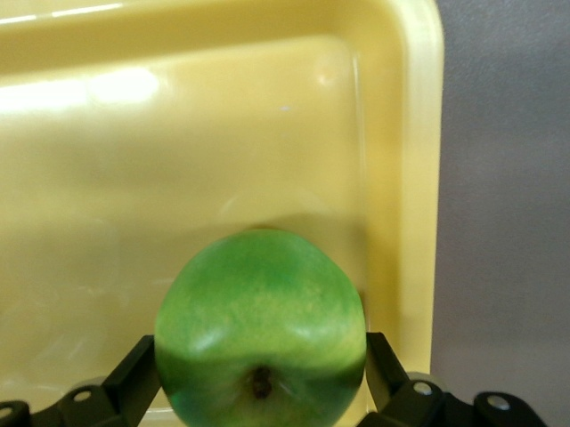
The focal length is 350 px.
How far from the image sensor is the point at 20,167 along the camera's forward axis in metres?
0.16

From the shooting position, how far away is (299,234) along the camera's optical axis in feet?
0.53

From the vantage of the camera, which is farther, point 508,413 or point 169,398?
point 169,398

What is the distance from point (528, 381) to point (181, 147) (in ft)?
0.74

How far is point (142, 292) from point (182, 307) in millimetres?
81

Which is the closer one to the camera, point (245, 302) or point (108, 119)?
point (245, 302)

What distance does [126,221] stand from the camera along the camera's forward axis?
16.5cm

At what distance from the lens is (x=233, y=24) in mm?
122

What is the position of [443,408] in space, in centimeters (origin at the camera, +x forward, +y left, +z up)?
(9.7, -4.4, -5.5)

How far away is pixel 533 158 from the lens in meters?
0.15

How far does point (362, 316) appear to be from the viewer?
12.2 cm

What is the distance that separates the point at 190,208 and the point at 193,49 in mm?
68

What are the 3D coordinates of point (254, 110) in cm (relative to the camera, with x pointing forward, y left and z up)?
(14.4, 1.4, 4.4)

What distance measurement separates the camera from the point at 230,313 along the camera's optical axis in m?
0.10

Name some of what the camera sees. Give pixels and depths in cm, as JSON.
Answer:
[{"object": "round glossy green apple", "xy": [259, 328], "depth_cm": 10.3}]

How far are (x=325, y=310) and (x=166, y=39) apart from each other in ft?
0.37

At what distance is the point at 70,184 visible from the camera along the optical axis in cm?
15.9

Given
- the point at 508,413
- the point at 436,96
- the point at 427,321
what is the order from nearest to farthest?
the point at 508,413 < the point at 436,96 < the point at 427,321
